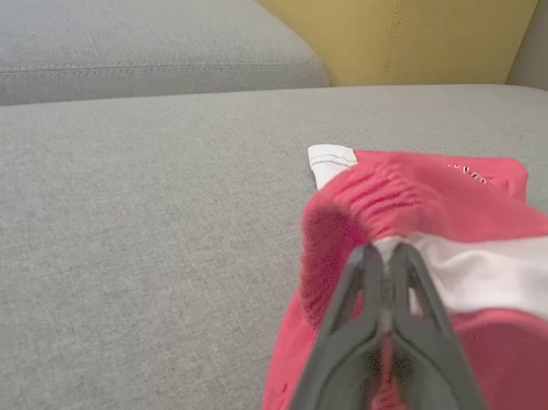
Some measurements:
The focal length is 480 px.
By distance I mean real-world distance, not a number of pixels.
Distance of the spot at (478, 112) relative to the spot at (242, 115)? Roughly is fine.
I'd say 0.25 m.
Next: the spot at (266, 313) or the spot at (99, 401), which is closer to the camera?
It looks like the spot at (99, 401) is nearer.
Of the spot at (478, 112) and the spot at (355, 11), which is a longer way from the camera?
the spot at (355, 11)
Please tell me the depth of the spot at (205, 89) as seen from the camera. Roughly is fine.
Somewhere near 0.61 m.
What's the as-the-crow-flies distance from the spot at (355, 11) to the spot at (205, 89)? Roughly is fine.
I'd say 0.24 m.
How far into the scene is the spot at (242, 115), counting from the camera? Roughly is fine.
Somewhere near 0.40 m.
